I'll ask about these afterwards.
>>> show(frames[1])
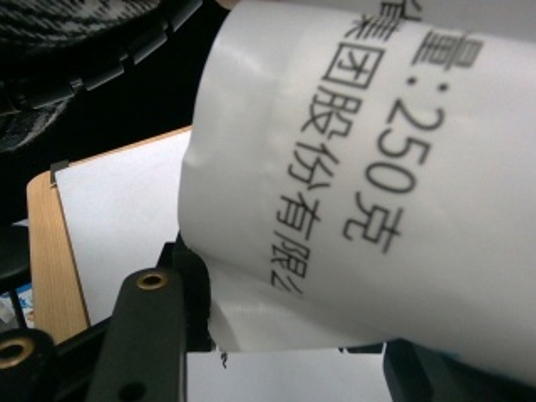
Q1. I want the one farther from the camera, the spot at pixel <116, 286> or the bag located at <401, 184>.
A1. the spot at pixel <116, 286>

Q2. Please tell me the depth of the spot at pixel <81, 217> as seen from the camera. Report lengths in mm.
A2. 301 mm

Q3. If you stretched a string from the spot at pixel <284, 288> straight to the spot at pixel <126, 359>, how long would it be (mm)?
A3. 30 mm

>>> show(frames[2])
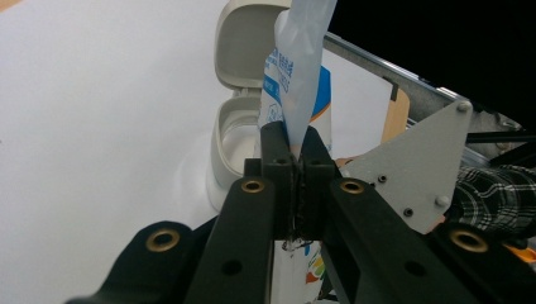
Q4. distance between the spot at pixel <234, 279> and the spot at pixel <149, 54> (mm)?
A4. 369 mm

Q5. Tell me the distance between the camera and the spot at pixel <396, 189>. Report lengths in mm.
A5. 154 mm

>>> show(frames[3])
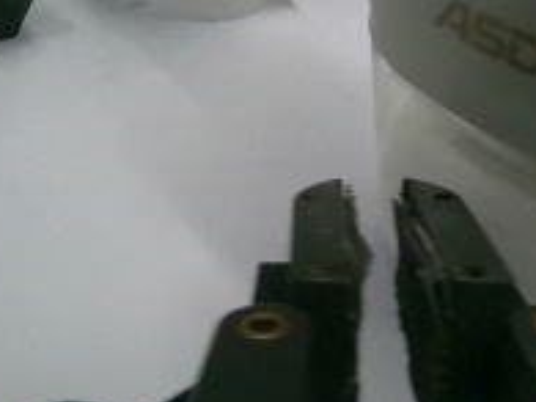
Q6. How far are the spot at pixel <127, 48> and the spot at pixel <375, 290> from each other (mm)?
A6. 140 mm

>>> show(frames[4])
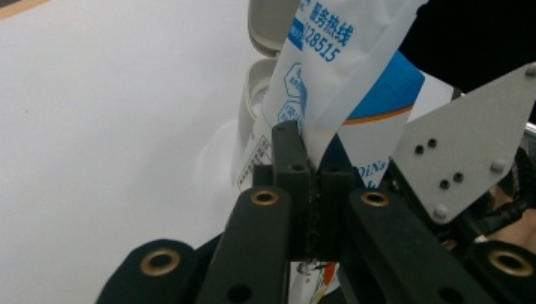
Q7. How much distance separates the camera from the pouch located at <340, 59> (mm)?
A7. 93 mm

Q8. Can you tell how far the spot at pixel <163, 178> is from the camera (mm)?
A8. 290 mm

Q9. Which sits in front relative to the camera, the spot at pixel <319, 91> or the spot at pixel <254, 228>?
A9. the spot at pixel <254, 228>

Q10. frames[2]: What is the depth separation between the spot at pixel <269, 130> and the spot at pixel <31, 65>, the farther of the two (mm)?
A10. 189 mm

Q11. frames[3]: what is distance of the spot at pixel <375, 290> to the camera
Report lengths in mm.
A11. 150 mm

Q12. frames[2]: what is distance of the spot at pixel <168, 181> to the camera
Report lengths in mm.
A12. 283 mm

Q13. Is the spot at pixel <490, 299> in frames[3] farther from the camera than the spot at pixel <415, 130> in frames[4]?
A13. no

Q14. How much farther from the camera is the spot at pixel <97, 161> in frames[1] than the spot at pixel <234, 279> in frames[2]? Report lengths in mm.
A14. 320 mm

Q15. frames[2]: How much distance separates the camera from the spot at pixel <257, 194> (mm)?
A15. 75 mm

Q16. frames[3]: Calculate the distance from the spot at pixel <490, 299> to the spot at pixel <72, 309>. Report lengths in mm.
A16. 124 mm

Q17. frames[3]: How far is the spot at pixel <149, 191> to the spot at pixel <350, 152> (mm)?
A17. 62 mm

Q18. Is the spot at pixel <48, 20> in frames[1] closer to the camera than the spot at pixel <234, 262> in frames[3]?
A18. yes

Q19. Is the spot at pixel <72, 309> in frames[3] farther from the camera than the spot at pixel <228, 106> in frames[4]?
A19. no

